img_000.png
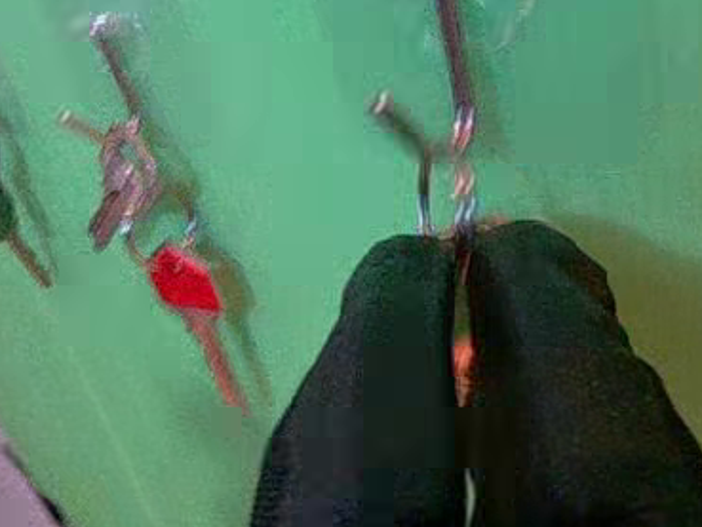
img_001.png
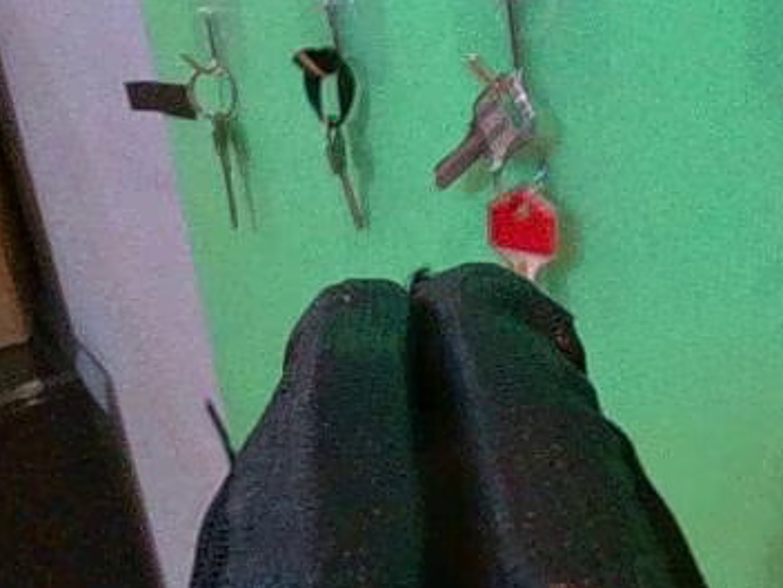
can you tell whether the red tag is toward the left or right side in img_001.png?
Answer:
right
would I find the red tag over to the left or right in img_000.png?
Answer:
left
